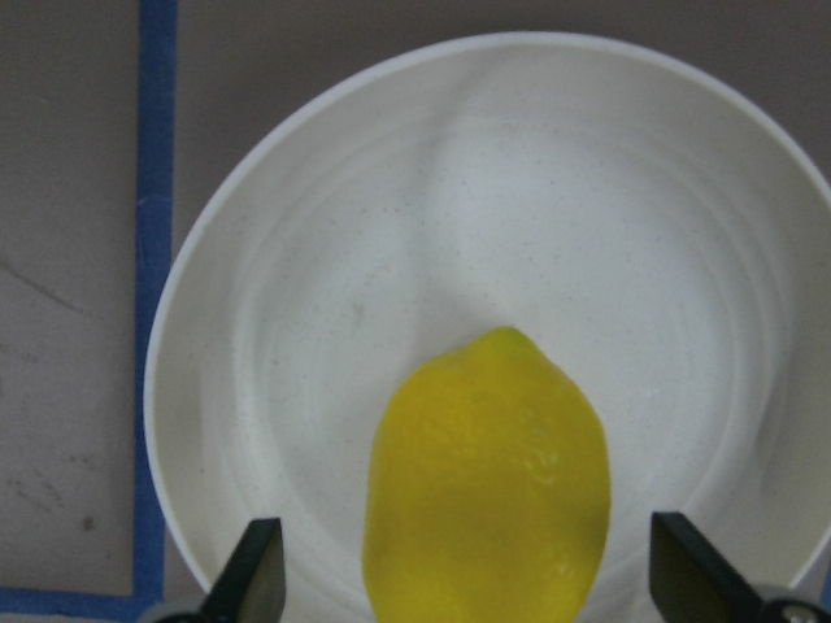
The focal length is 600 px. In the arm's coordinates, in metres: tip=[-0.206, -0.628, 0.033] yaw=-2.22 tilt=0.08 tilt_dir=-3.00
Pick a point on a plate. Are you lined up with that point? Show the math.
Plate: at (573, 188)
Going straight down, the gripper lands at: (462, 528)
Gap right in the picture ~ 0.036 m
Gap up in the picture ~ 0.089 m
Picture right, in the arm's axes = (cos(yaw), sin(yaw)) = (cos(-2.22), sin(-2.22)) = (-0.605, -0.797)
Picture up, in the arm's axes = (-sin(yaw), cos(yaw)) = (0.797, -0.605)
Move = gap right * picture right + gap up * picture up = 0.036 * (-0.605, -0.797) + 0.089 * (0.797, -0.605) = (0.049, -0.083) m
New position = tip + move = (-0.206, -0.628) + (0.049, -0.083) = (-0.157, -0.711) m
Distance to move = sqrt(0.049**2 + (-0.083)**2) = 0.096 m
Lined up (within 0.02 m)? 0.096 >= 0.02, so no
